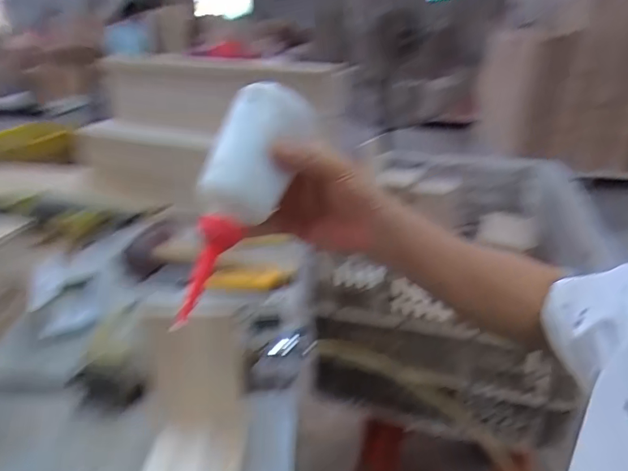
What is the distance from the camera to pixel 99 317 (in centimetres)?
61.6

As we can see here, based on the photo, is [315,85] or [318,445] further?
[318,445]

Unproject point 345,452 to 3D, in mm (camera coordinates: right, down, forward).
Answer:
(83, 571, 1151)

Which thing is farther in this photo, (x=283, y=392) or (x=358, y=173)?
(x=283, y=392)

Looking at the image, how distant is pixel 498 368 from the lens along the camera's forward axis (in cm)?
62.6

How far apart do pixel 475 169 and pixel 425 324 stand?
1.764ft

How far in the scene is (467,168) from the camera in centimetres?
104.0

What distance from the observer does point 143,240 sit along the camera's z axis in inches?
28.31

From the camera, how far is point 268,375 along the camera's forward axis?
1.725 feet

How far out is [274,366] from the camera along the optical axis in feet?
1.73

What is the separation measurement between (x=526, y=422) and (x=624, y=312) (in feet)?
1.51

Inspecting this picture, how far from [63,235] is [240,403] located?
55.9cm

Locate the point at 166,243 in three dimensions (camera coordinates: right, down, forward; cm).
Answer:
(-24.6, 1.3, 72.8)

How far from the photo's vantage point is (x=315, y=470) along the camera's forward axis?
1121 millimetres

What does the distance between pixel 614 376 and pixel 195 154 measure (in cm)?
77.9

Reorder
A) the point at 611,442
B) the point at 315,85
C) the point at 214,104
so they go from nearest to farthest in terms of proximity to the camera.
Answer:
the point at 611,442
the point at 315,85
the point at 214,104

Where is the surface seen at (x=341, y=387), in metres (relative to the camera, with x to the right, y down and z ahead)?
(0.047, 0.260, 0.747)

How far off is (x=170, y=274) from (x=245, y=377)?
26.0cm

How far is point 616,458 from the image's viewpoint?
0.828 ft

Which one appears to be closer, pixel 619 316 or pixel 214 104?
pixel 619 316

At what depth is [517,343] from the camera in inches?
23.49

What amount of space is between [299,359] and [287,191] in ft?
0.92

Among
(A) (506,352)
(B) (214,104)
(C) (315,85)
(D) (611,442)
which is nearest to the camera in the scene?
(D) (611,442)
